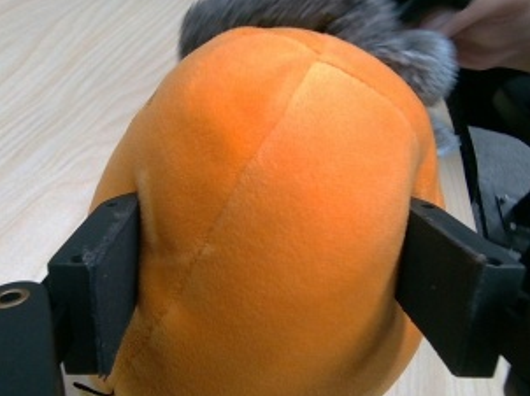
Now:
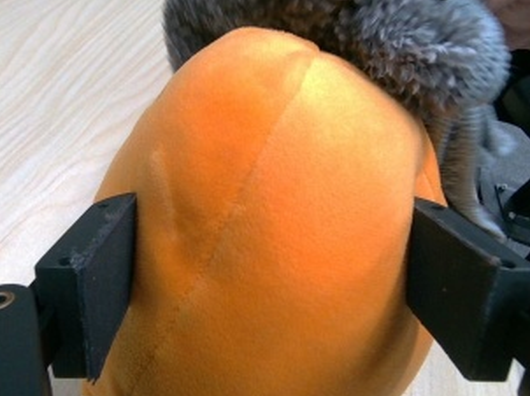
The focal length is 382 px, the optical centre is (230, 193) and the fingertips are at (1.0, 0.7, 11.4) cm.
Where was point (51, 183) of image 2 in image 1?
[67, 163]
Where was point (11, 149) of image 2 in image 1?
[30, 133]
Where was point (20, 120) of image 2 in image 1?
[38, 108]
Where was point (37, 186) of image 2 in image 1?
[54, 166]
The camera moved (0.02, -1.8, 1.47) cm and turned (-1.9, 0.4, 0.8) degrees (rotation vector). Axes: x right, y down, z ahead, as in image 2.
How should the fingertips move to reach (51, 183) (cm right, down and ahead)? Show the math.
In image 1: (67, 163)
Lens distortion: small
With the camera's turn undone = (67, 163) rotated by (1.9, -0.4, -0.8) degrees = (63, 152)
Disparity in y = 152 - 183 = -31 px
Pixels from centre = 152 - 193 = -41 px
Depth = (focal length * move down - pixels from centre * move ahead) / disparity = (382 * (-1.8) - (-41) * 1.47) / (-31) = (-687.6 - (-60.27)) / (-31) = -627.33 / (-31) = 20.2 cm
Right of the camera = (x - centre x) * depth / focal length = (51 - 230) * 20.2 / 382 = -9.5 cm
Down from the camera = (y - centre y) * depth / focal length = (183 - 193) * 20.2 / 382 = -0.5 cm
From the fingertips = (right, down, depth) - fingertips = (-9.5, -0.5, 20.2) - (1.0, 0.7, 11.4) = (-10.5, -1.2, 8.8) cm
Between the fingers? no
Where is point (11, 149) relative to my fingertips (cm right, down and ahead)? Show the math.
In image 1: (30, 133)
Lens distortion: small
With the camera's turn undone = (30, 133) rotated by (1.9, -0.4, -0.8) degrees = (25, 123)
Disparity in y = 123 - 149 = -26 px
Pixels from centre = 123 - 193 = -70 px
Depth = (focal length * move down - pixels from centre * move ahead) / disparity = (382 * (-1.8) - (-70) * 1.47) / (-26) = (-687.6 - (-102.9)) / (-26) = -584.7 / (-26) = 22.5 cm
Right of the camera = (x - centre x) * depth / focal length = (11 - 230) * 22.5 / 382 = -12.9 cm
Down from the camera = (y - centre y) * depth / focal length = (149 - 193) * 22.5 / 382 = -2.6 cm
From the fingertips = (right, down, depth) - fingertips = (-12.9, -2.6, 22.5) - (1.0, 0.7, 11.4) = (-13.9, -3.3, 11.1) cm
Between the fingers? no
